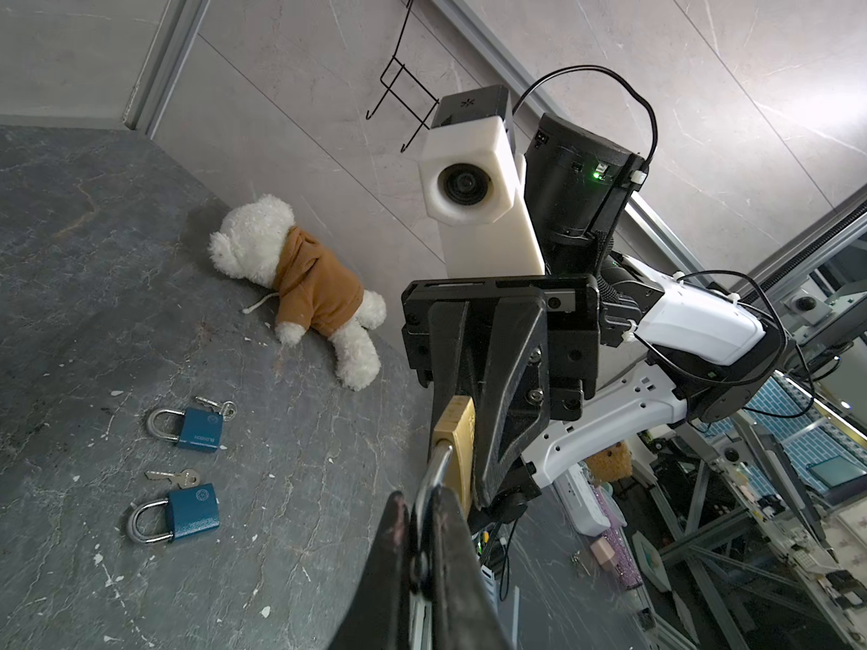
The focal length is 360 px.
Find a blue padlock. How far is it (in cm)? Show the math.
Location: (191, 506)
Edges: (166, 498), (178, 539)
Apparent size = √((178 − 166)² + (539 − 498)²) = 43 px
True size ≈ 3.3 cm
Distance = focal length × true size / apparent size = 360 × 3.3 / 43 = 27.6 cm
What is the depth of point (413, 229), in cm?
70.4
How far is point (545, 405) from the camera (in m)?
0.18
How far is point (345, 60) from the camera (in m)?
0.61
